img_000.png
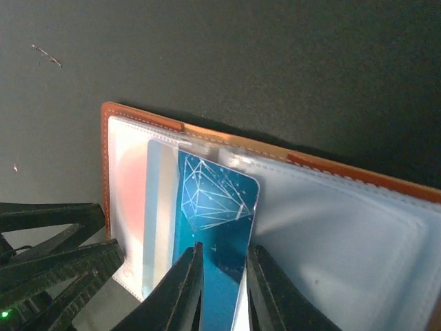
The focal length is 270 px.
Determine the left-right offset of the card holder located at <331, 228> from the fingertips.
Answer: Right 29 millimeters.
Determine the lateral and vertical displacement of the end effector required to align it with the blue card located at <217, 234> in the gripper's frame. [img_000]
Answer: Left 3 millimeters and up 7 millimeters.
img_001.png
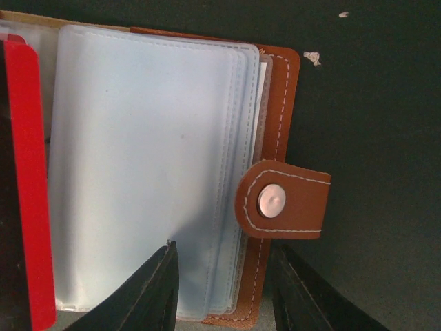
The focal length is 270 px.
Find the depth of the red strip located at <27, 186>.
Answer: 79 millimeters.
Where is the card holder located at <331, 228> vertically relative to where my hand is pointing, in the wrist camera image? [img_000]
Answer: Up 24 millimeters.
